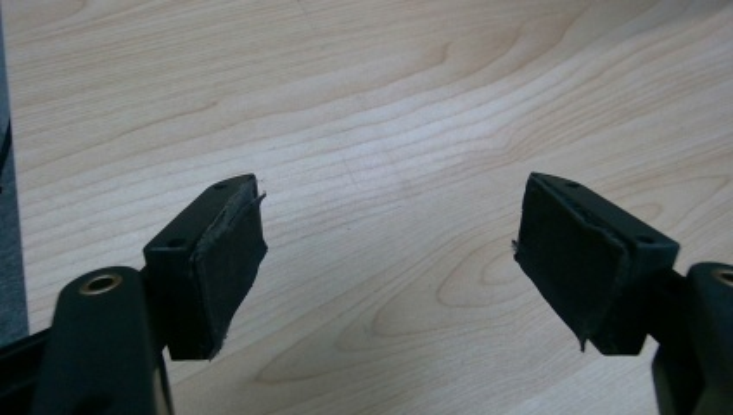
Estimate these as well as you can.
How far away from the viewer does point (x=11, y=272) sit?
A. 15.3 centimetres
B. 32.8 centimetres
A
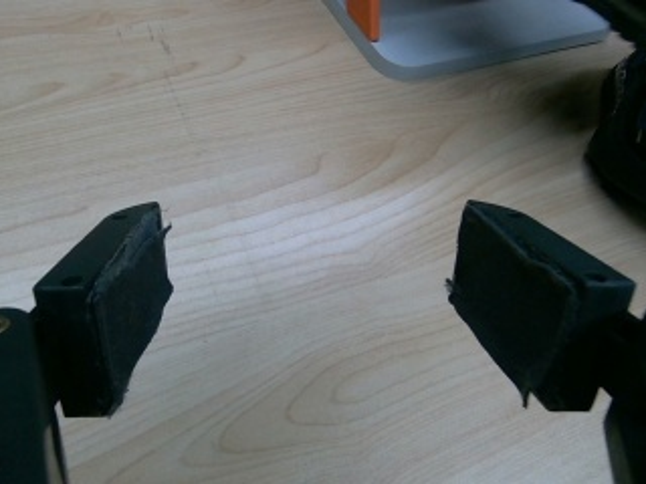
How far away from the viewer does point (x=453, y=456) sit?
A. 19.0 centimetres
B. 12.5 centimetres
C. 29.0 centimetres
A
